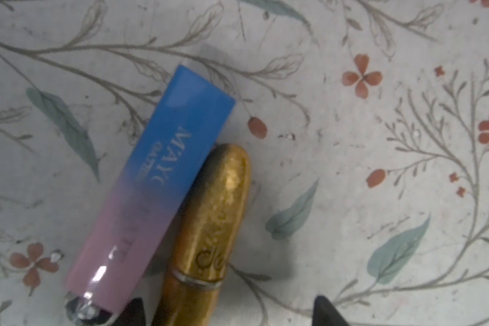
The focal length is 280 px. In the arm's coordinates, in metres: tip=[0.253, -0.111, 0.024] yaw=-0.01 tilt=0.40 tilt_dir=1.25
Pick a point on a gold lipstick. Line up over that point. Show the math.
Gold lipstick: at (200, 266)
Going straight down, the gripper lands at: (222, 292)
Error right in the image ~ -0.009 m
Error up in the image ~ 0.019 m
Image right, in the arm's axes = (cos(yaw), sin(yaw)) = (cos(-0.01), sin(-0.01)) = (1.000, -0.010)
Image up, in the arm's axes = (-sin(yaw), cos(yaw)) = (0.010, 1.000)
Move = error right * image right + error up * image up = -0.009 * (1.000, -0.010) + 0.019 * (0.010, 1.000) = (-0.009, 0.019) m
New position = tip + move = (0.253, -0.111) + (-0.009, 0.019) = (0.244, -0.092) m
Length of the move = sqrt((-0.009)**2 + 0.019**2) = 0.021 m
Already lined up (within 0.02 m)? 0.021 >= 0.02, so no
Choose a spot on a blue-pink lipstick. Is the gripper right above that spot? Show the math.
Blue-pink lipstick: at (155, 180)
Going straight down, the gripper lands at: (222, 292)
Error right in the image ~ -0.021 m
Error up in the image ~ 0.045 m
Image right, in the arm's axes = (cos(yaw), sin(yaw)) = (cos(-0.01), sin(-0.01)) = (1.000, -0.010)
Image up, in the arm's axes = (-sin(yaw), cos(yaw)) = (0.010, 1.000)
Move = error right * image right + error up * image up = -0.021 * (1.000, -0.010) + 0.045 * (0.010, 1.000) = (-0.021, 0.045) m
New position = tip + move = (0.253, -0.111) + (-0.021, 0.045) = (0.232, -0.066) m
Length of the move = sqrt((-0.021)**2 + 0.045**2) = 0.050 m
Lined up (within 0.02 m)? 0.050 >= 0.02, so no
